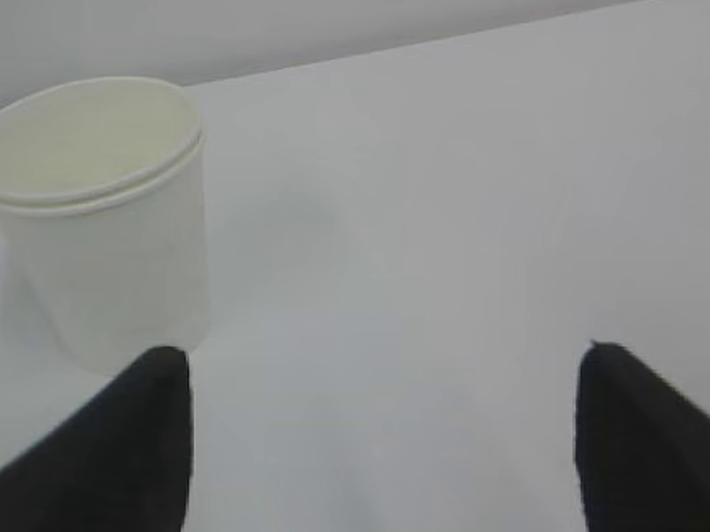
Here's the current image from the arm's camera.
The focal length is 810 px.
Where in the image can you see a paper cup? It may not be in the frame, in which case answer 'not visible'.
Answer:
(97, 221)
